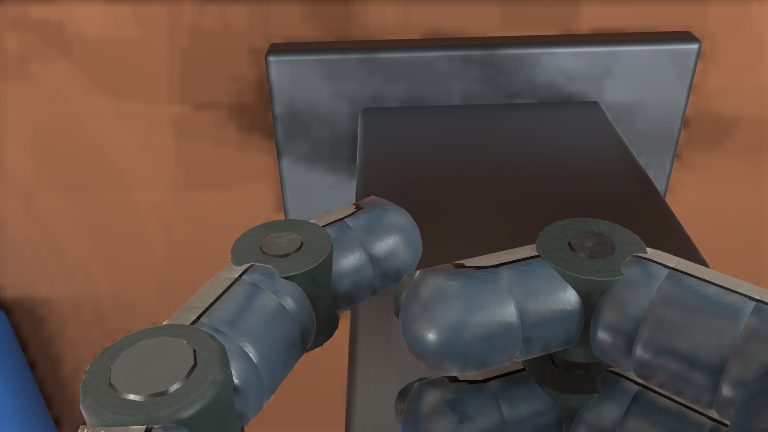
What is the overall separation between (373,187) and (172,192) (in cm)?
11.6

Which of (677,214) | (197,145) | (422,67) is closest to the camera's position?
(422,67)

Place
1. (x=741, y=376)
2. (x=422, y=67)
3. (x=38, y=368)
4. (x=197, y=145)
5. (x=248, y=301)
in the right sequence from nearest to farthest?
1. (x=741, y=376)
2. (x=248, y=301)
3. (x=422, y=67)
4. (x=197, y=145)
5. (x=38, y=368)

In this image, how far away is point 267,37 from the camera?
0.246 m

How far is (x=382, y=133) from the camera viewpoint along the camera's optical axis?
0.763 ft

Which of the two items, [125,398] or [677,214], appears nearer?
[125,398]

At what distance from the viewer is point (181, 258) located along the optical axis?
0.300 meters

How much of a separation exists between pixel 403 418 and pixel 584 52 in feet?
0.602

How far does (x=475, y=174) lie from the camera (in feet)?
0.681

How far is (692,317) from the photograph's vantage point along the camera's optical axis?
2.93 inches

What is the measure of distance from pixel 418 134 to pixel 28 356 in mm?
232

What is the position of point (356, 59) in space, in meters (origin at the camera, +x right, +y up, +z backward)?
(-0.010, 0.055, -0.241)

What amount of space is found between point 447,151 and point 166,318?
6.79 inches

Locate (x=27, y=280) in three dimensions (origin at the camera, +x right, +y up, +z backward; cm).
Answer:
(-16.1, -2.9, -30.6)

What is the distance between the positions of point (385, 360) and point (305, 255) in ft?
0.168

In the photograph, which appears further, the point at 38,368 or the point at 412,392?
the point at 38,368

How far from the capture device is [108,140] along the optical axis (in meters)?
0.268

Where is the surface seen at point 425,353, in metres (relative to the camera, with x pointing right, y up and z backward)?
(0.005, -0.016, -0.080)

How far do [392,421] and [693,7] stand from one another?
0.193 metres

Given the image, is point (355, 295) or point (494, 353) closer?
point (494, 353)

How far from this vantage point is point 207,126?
0.265 metres

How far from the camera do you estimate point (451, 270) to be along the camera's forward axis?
0.083 m

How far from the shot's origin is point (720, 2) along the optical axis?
24.1 centimetres
